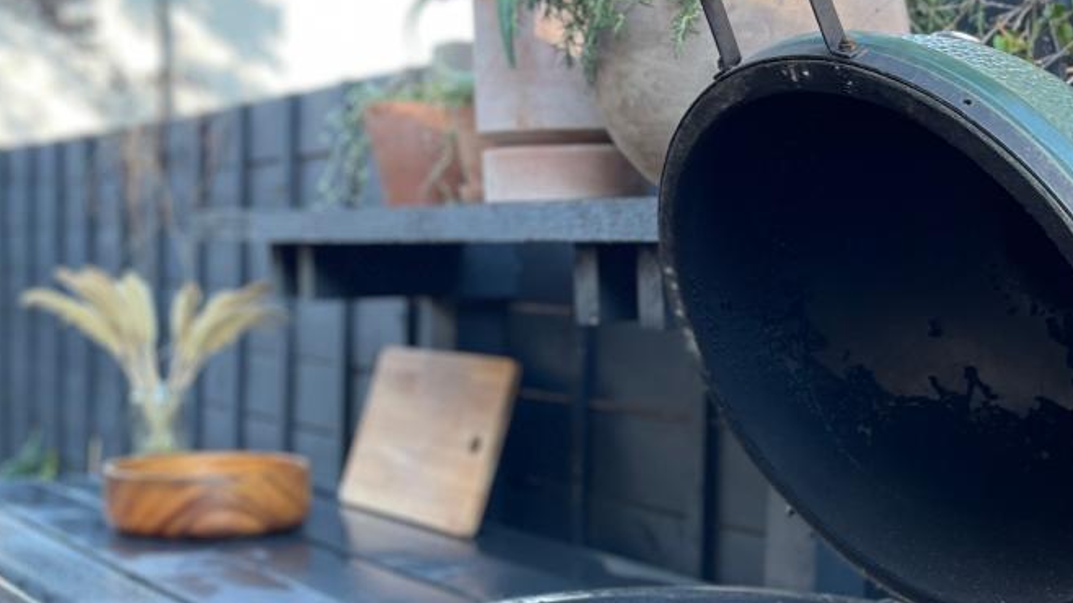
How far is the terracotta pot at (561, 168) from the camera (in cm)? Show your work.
Opposite edges: (481, 188), (642, 183)
Real span ≈ 21.3 cm
Span in pixels = √((642 - 481)² + (188 - 183)²) = 161 px
Focal length ≈ 1560 px
Distance from the camera = focal length · real span / span in pixels = 1560 · 21.3 / 161 = 206.4 cm
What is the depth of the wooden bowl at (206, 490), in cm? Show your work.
Opposite edges: (101, 495), (311, 495)
Real span ≈ 37.2 cm
Span in pixels = 311 - 101 = 210 px
Distance from the camera = focal length · real span / span in pixels = 1560 · 37.2 / 210 = 276.3 cm
